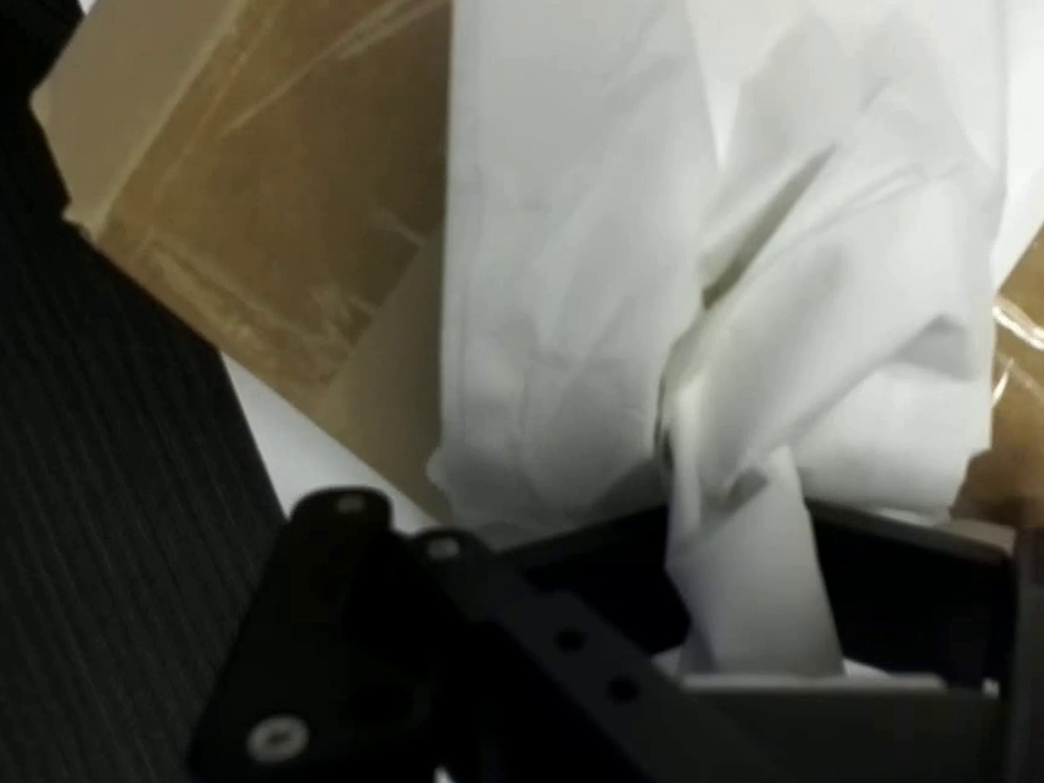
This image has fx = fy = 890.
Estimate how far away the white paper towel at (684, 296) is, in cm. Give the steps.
True span ≈ 7.9 cm
Edge pixels: (445, 285), (988, 311)
Span in the image = √((988 − 445)² + (311 − 285)²) = 544 px
Depth = focal length × true span / span in the image = 890 × 7.9 / 544 = 12.9 cm
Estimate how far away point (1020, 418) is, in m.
0.149
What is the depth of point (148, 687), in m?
1.059
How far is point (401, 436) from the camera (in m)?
0.169
